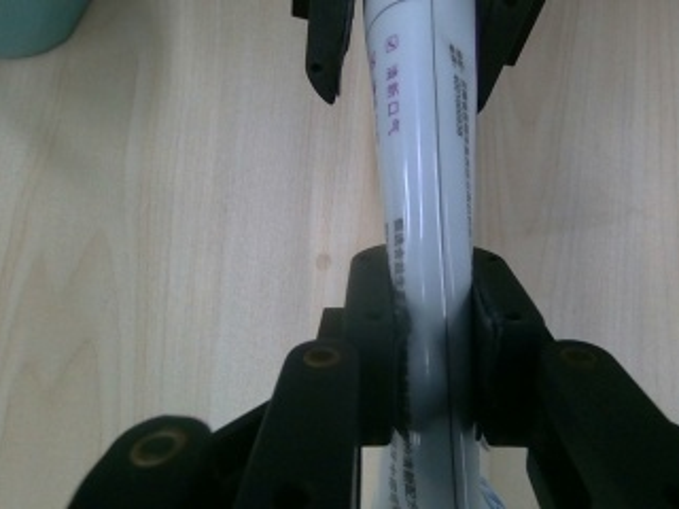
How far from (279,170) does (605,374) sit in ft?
0.48

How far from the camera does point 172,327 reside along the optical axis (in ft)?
0.60

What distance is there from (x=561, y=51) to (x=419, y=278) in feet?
0.52

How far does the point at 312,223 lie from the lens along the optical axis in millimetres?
183

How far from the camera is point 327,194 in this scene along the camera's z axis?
18.4 centimetres

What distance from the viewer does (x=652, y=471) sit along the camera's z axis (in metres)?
0.05

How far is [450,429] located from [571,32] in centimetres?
18.2

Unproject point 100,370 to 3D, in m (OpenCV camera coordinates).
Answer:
(-0.090, 0.044, 0.182)

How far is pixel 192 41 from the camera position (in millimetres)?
192

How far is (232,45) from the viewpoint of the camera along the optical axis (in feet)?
0.63

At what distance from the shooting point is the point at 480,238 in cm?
17.9

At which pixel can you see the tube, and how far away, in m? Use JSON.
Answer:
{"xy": [425, 264], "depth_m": 0.079}

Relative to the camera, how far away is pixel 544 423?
0.214 ft

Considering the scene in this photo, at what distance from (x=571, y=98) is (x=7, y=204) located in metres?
0.23

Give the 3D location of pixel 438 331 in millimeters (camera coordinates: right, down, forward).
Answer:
(17, 14, 80)
